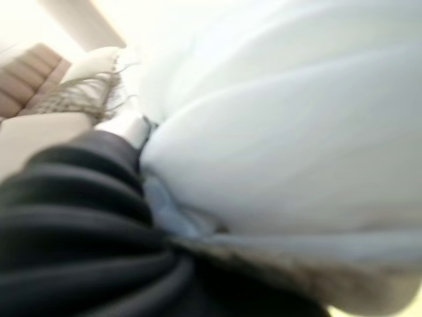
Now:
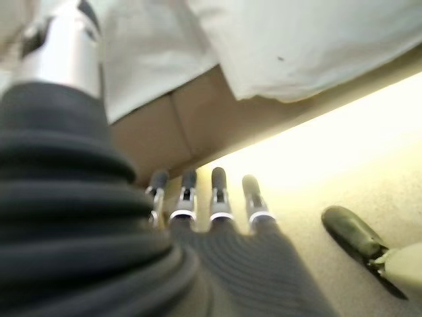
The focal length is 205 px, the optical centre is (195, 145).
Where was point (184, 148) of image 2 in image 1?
out of view
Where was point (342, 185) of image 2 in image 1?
out of view
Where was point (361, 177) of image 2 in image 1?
out of view
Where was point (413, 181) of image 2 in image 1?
out of view
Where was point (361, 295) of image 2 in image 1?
out of view
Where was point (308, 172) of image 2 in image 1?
out of view
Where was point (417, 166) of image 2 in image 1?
out of view
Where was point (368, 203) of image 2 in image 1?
out of view
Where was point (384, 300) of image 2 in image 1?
out of view
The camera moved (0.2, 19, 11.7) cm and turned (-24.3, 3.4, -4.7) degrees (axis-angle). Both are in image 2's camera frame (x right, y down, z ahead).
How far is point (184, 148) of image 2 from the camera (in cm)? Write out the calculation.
Same point in image 1: out of view, so can't triangulate
Estimated depth ≈ 42.7 cm
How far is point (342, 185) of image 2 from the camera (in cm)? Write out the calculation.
Same point in image 1: out of view, so can't triangulate
Estimated depth ≈ 45.0 cm
